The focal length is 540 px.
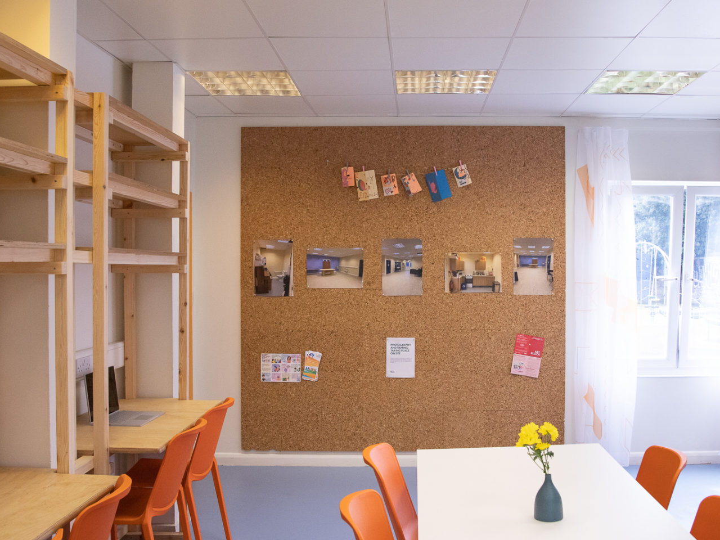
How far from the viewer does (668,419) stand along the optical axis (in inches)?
161

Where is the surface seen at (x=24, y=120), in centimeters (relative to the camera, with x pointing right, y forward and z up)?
(-123, 209, 56)

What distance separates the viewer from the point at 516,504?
189 cm

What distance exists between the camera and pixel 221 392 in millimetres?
4273

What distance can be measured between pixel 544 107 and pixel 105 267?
310cm

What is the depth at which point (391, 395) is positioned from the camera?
4.13 metres

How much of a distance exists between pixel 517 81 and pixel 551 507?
2.55 meters

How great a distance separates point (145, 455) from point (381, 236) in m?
2.15

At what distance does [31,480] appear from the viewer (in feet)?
6.57

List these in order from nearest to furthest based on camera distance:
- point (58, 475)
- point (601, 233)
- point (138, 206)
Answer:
point (58, 475) → point (138, 206) → point (601, 233)

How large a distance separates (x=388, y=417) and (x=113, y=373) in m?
2.02

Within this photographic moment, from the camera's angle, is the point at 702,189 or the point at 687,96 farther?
the point at 702,189

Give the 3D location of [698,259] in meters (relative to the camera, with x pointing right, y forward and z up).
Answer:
(2.75, 4.16, 0.09)

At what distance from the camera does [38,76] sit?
196cm

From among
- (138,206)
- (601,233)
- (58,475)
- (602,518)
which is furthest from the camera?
(601,233)

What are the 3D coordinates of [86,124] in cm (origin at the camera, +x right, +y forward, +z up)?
(-119, 247, 64)

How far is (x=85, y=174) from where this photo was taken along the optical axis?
2.18m

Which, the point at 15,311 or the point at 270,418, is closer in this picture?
the point at 15,311

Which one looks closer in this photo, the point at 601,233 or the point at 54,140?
the point at 54,140

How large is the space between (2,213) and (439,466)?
1.99m

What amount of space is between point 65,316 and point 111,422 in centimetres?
86

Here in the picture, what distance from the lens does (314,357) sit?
4.16m

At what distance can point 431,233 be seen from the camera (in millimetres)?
4113
